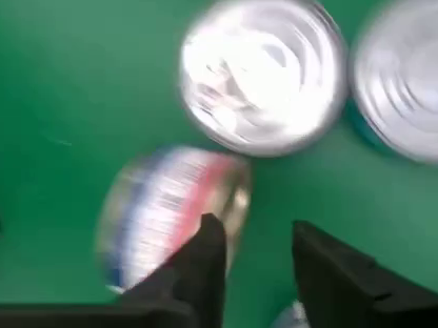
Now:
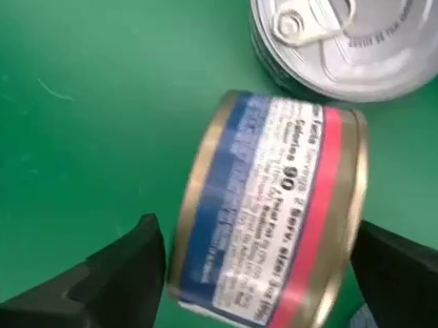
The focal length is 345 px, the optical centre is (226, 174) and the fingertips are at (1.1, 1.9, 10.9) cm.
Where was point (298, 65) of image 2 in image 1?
[218, 129]
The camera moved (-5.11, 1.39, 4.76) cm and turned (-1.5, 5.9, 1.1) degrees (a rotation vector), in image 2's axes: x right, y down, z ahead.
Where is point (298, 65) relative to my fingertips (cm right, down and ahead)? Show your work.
Match in image 1: (218, 129)
Lens distortion: small
Corrected for the turn = (218, 129) rotated by (1.5, -5.9, -1.1) degrees = (181, 120)
Disparity in x = 181 - 298 = -117 px
Pixels from centre = 181 - 226 = -45 px
Depth = (focal length * move right - pixels from centre * move ahead) / disparity = (345 * (-5.11) - (-45) * 4.76) / (-117) = (-1762.95 - (-214.2)) / (-117) = -1548.75 / (-117) = 13.2 cm
Right of the camera = (x - centre x) * depth / focal length = (298 - 226) * 13.2 / 345 = 2.8 cm
Down from the camera = (y - centre y) * depth / focal length = (65 - 174) * 13.2 / 345 = -4.2 cm
From the fingertips = (right, down, depth) - fingertips = (2.8, -4.2, 13.2) - (1.1, 1.9, 10.9) = (1.7, -6.1, 2.3) cm
Would the fingertips close on that exact spot? no
